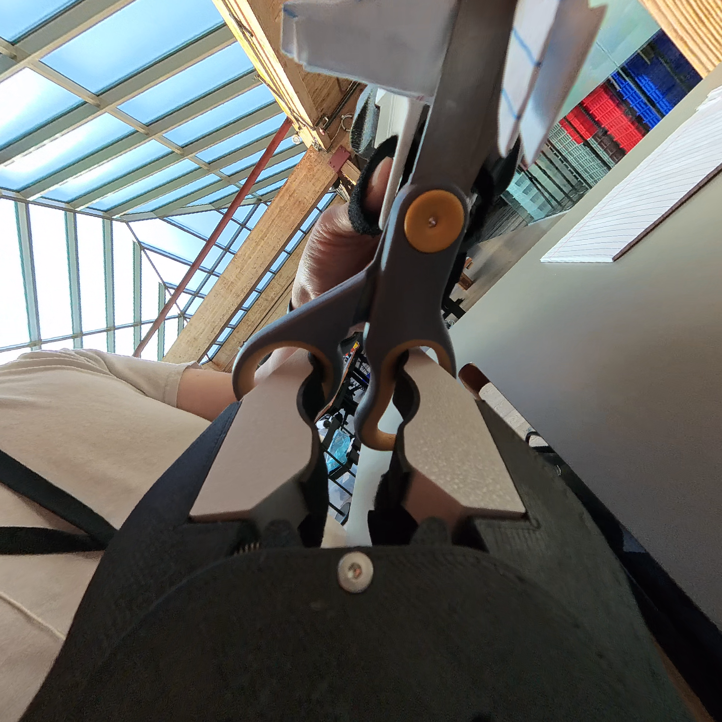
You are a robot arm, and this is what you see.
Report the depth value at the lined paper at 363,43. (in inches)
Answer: ~2.9 in
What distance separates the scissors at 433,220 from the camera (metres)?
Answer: ~0.092 m
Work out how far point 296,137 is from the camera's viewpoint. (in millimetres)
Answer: ~4343 mm
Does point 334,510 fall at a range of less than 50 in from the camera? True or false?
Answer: False
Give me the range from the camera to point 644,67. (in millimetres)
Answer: ~2183 mm
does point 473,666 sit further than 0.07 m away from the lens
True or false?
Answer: False
